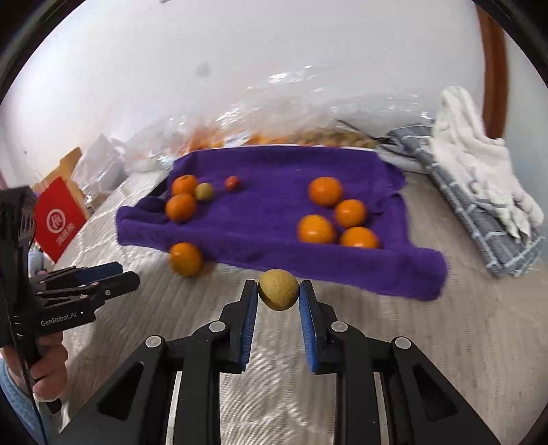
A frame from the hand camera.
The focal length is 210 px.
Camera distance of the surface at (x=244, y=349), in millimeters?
69 millimeters
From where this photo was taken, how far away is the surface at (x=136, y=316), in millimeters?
171 millimeters
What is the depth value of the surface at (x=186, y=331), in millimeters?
159 millimeters
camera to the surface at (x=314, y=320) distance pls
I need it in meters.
0.081 meters
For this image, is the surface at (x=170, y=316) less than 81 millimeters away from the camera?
No
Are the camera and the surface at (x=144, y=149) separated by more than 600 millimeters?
No
